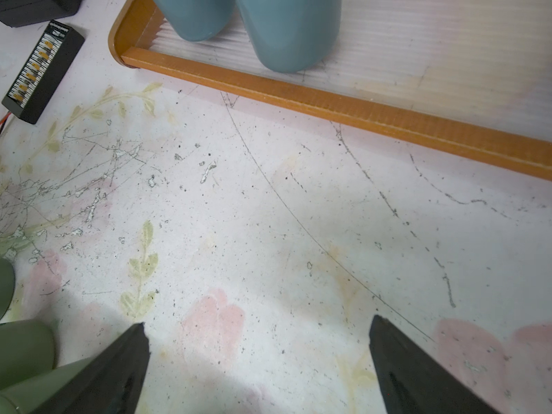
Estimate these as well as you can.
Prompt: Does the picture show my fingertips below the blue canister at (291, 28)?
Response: Yes

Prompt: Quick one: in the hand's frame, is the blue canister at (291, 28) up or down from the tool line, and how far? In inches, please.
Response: 5 inches up

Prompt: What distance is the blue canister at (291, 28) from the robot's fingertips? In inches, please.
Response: Around 7 inches

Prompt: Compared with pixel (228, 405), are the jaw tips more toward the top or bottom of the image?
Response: Top

